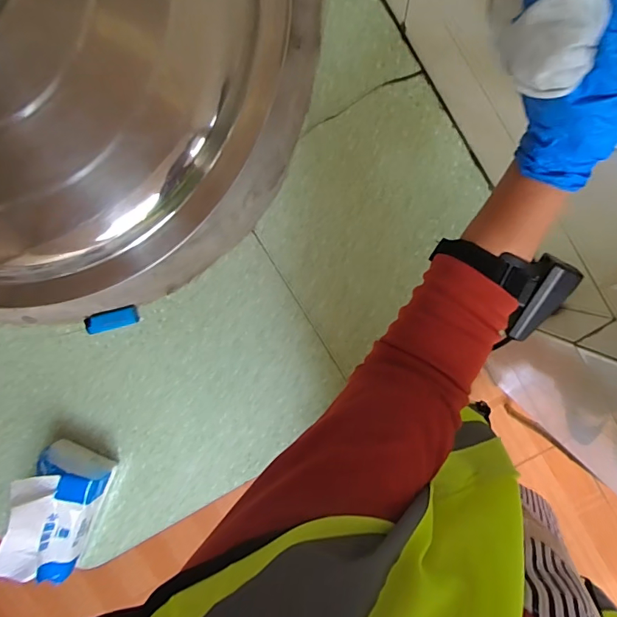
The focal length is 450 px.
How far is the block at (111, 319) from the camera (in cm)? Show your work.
Endpoints: (85, 326), (138, 313)
True size ≈ 7.8 cm
Size in pixels = √((138 − 85)² + (326 − 313)²) = 55 px
Distance from the camera = focal length × true size / size in pixels = 450 × 7.8 / 55 = 63.8 cm
